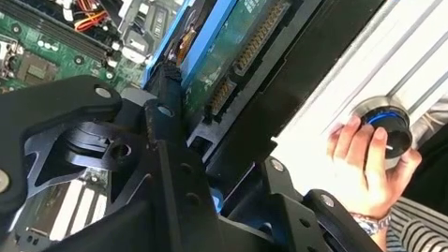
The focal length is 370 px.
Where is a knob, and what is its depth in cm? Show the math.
Pixel: (383, 111)
Opposite edges: (371, 98), (406, 149)
Span in the image = √((406 - 371)² + (149 - 98)²) = 62 px
Physical span ≈ 7.2 cm
Depth = focal length × physical span / span in the image = 370 × 7.2 / 62 = 43.0 cm
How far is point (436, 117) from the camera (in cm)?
70.1
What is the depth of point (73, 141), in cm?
10.3
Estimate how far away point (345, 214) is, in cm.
11.3
